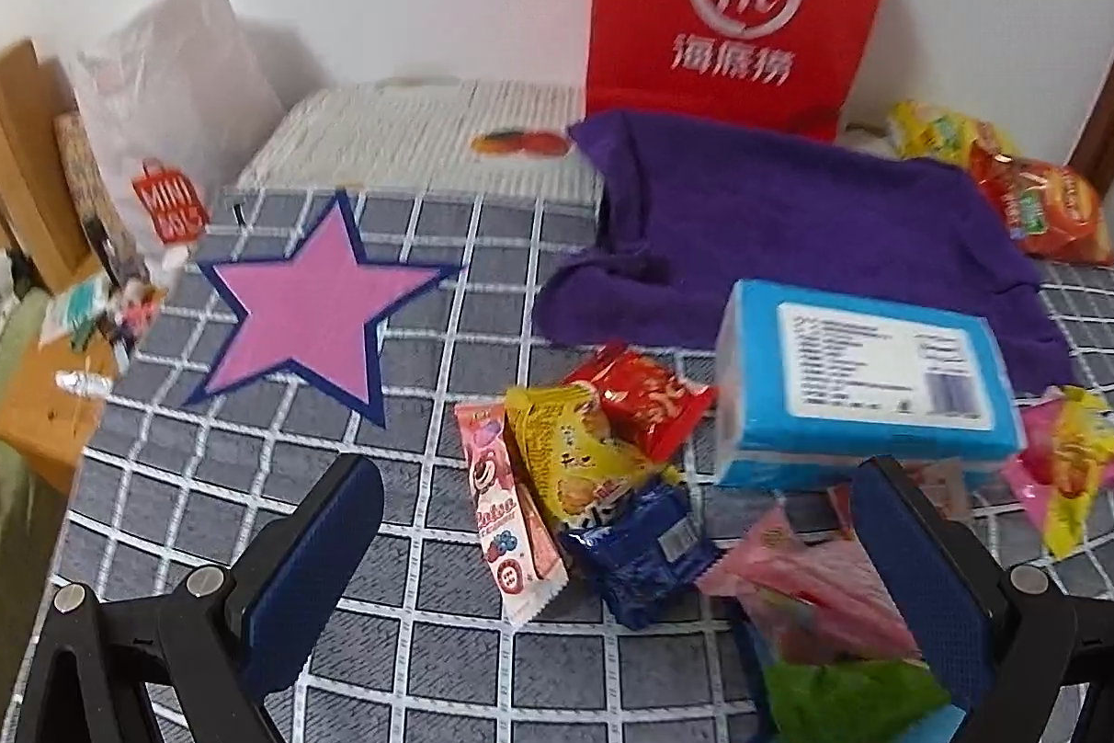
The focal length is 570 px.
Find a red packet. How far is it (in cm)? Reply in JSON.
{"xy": [651, 405], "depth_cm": 26.4}
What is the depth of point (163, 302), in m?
0.290
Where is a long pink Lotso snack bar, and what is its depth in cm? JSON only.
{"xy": [523, 558], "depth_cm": 19.1}
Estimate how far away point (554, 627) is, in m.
0.204
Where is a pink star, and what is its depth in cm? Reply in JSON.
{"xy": [308, 309], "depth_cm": 30.7}
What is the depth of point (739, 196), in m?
0.424
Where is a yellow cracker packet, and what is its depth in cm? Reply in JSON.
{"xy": [579, 471], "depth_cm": 21.5}
